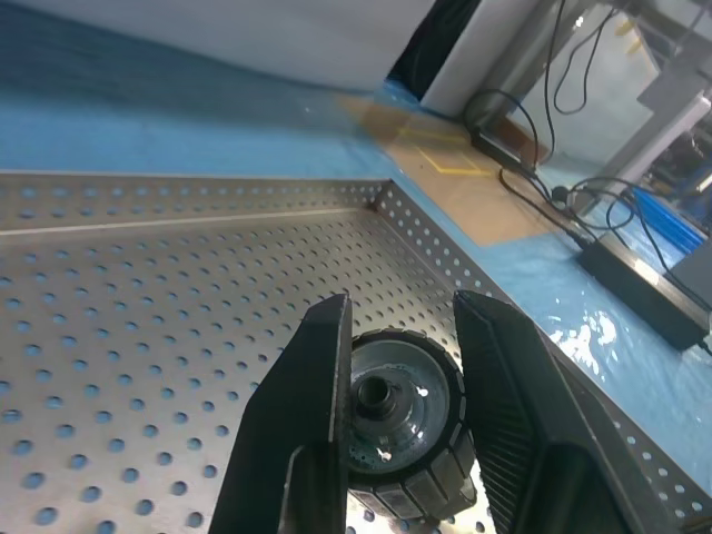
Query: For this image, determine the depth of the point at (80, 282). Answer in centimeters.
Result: That's 23.9 centimeters.
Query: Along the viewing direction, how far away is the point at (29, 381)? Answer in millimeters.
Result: Its depth is about 190 millimeters.
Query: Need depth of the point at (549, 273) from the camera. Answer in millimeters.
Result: Somewhere near 613 millimeters.
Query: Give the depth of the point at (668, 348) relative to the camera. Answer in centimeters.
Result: 62.5 centimeters.
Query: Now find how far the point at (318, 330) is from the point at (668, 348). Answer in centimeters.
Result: Close to 72.6 centimeters.
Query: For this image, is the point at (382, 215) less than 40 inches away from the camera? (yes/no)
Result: yes
